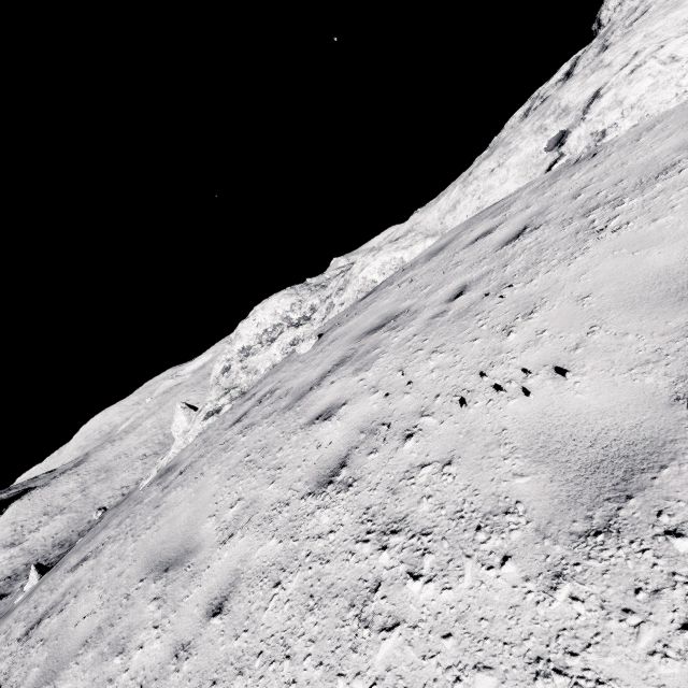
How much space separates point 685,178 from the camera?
3305mm

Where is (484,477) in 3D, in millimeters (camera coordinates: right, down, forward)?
(914, 872, 2242)

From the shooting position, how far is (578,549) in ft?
5.41

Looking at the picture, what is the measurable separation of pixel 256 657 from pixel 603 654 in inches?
82.1

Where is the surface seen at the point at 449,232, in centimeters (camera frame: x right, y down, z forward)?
(241, -253, 784)

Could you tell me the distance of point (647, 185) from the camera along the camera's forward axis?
367 centimetres

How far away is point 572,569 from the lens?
1.61 metres

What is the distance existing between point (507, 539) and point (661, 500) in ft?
2.39

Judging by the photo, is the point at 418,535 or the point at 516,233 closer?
the point at 418,535

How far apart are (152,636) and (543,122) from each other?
1090cm

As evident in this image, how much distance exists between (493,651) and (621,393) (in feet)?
5.15

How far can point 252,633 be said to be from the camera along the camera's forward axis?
2.49 metres

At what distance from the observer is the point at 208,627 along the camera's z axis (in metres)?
2.81

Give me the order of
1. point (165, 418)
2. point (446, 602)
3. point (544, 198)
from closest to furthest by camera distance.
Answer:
point (446, 602) < point (544, 198) < point (165, 418)

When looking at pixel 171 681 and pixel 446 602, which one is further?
pixel 171 681

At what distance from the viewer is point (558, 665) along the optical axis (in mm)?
1409

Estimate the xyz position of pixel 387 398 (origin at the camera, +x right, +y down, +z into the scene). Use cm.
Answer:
(46, 57, 362)

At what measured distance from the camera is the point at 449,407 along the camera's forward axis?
115 inches

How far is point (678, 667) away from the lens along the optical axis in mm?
1221

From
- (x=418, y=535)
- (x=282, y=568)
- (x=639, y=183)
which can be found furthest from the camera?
(x=639, y=183)

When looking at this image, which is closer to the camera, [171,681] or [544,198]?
[171,681]

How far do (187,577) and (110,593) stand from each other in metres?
1.65

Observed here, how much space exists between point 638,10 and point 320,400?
15835mm
